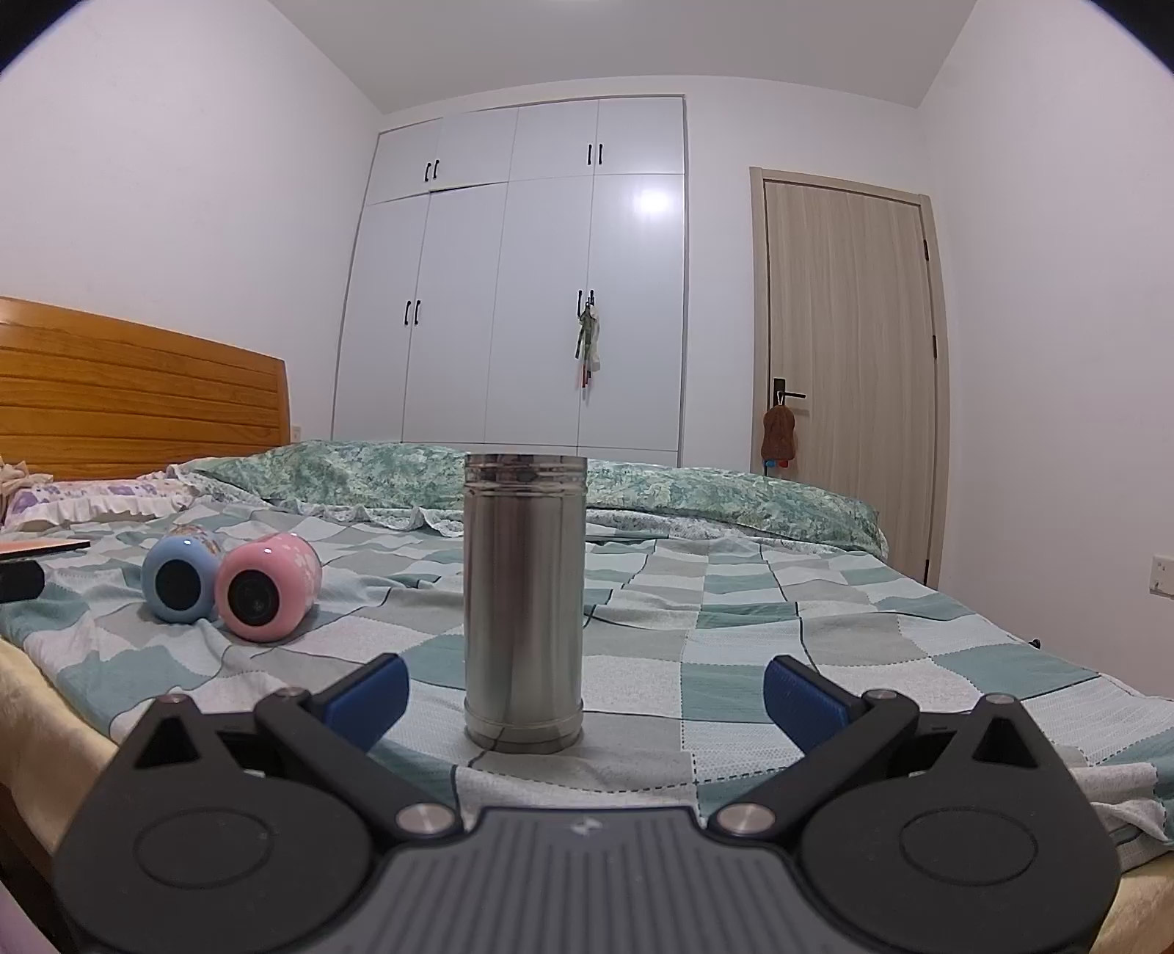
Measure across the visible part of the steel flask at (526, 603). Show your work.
Physical size ≈ 5.9 cm
Opposite edges: (464, 602), (582, 604)
Apparent size = √((582 − 464)² + (604 − 602)²) = 118 px
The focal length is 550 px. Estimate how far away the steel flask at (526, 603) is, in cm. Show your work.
Depth = focal length × physical size / apparent size = 550 × 5.9 / 118 = 27.5 cm
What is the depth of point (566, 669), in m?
0.266
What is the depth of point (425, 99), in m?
2.337
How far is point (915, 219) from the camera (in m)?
2.002
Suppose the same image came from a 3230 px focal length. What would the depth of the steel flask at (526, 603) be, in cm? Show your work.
Depth = focal length × physical size / apparent size = 3230 × 5.9 / 118 = 161.5 cm
